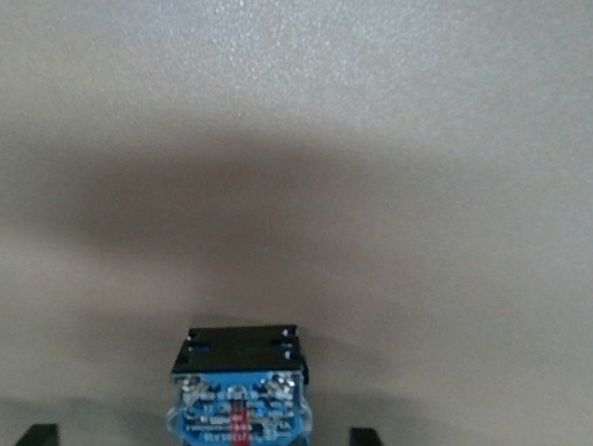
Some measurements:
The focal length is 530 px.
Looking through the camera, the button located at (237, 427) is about 13.0 cm away.
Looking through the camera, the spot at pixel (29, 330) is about 15.0 cm away.
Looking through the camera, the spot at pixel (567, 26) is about 14.2 cm away.
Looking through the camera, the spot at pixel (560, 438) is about 16.8 cm away.
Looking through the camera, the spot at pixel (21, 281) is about 14.7 cm away.
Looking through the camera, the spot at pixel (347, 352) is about 15.8 cm away.
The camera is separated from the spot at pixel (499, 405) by 16.4 cm.
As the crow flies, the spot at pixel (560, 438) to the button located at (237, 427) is 10.5 cm.
